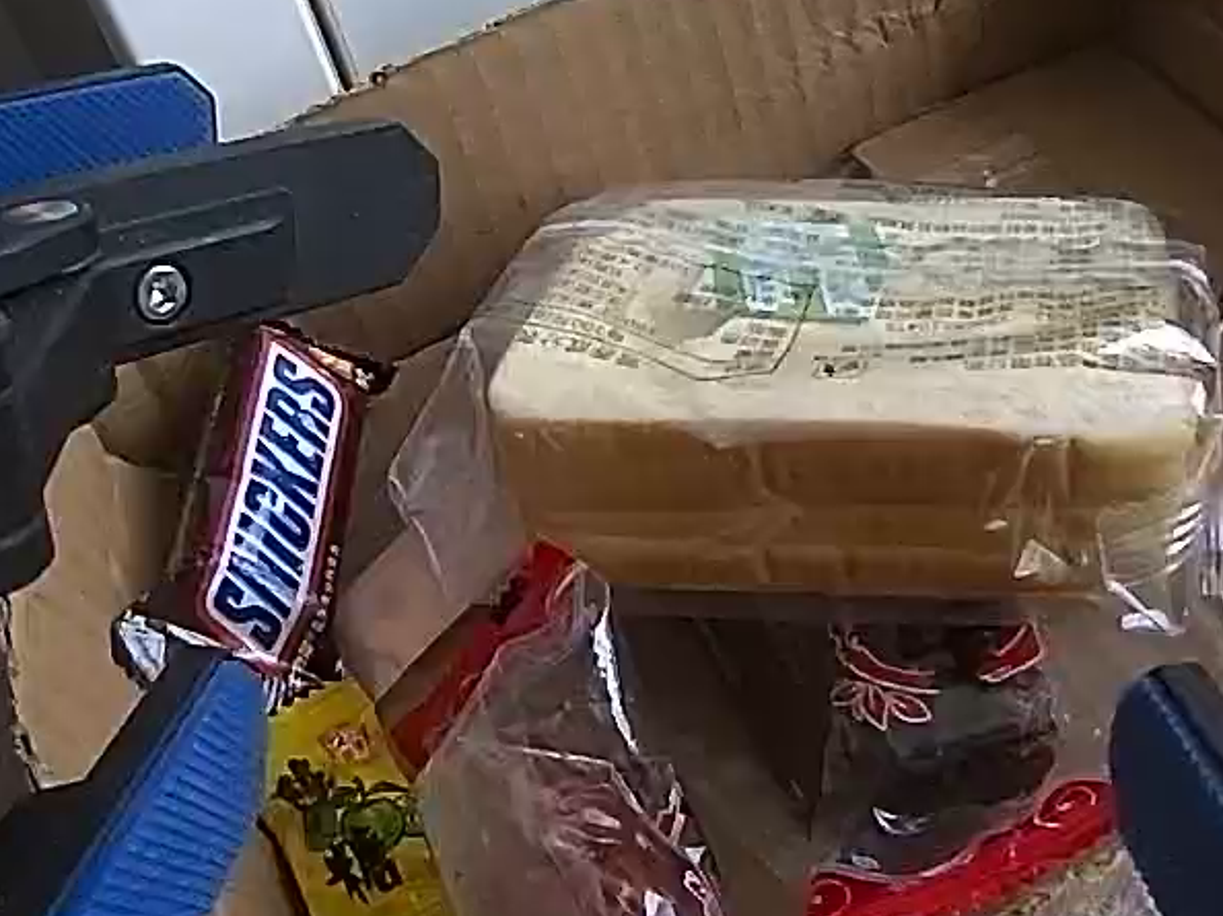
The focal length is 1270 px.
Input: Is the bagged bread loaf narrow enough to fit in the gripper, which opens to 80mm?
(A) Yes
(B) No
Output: B
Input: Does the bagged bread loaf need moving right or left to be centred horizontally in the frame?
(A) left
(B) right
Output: A
